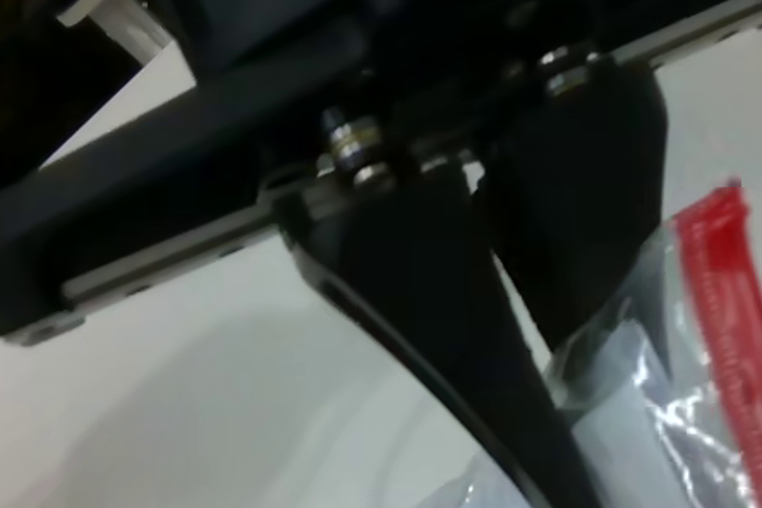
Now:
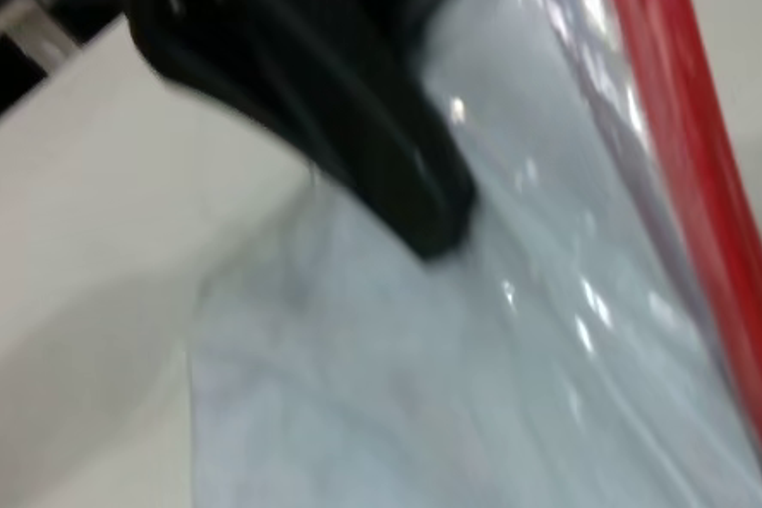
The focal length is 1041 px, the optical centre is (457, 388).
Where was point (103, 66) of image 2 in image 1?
hidden
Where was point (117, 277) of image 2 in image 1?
[275, 307]
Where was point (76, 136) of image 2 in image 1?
hidden
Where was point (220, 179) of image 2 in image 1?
hidden
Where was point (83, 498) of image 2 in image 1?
out of view
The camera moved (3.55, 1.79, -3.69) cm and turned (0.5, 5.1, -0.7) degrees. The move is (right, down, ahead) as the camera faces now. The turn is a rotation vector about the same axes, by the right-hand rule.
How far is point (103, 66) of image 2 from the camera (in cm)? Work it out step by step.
Same point in image 1: hidden, so can't triangulate
Depth ≈ 57.1 cm
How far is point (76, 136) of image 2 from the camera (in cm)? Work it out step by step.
Same point in image 1: hidden, so can't triangulate
Depth ≈ 54.3 cm
